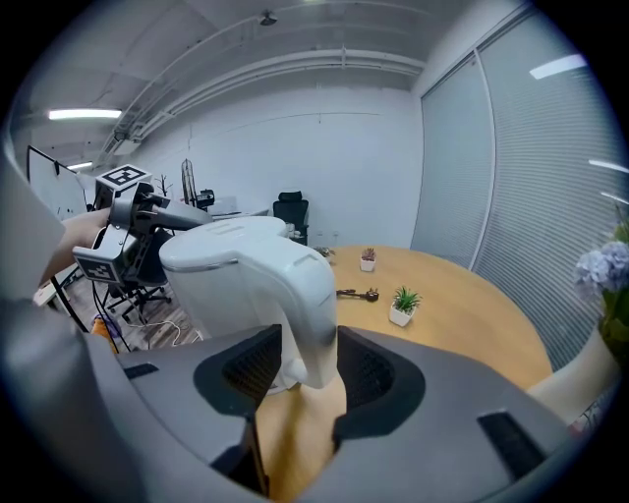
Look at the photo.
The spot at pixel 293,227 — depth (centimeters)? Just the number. 190
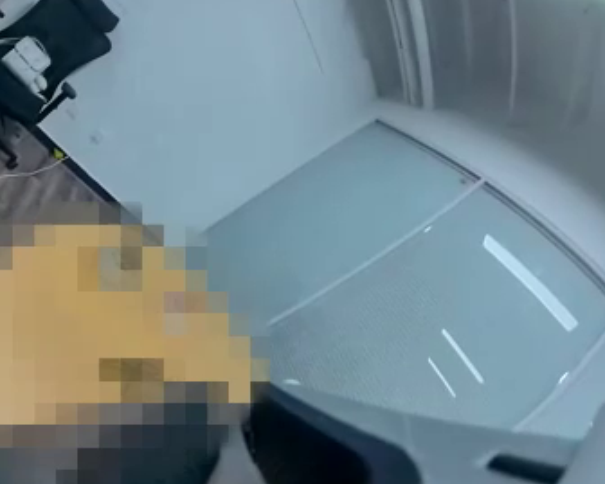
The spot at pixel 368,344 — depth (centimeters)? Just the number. 135
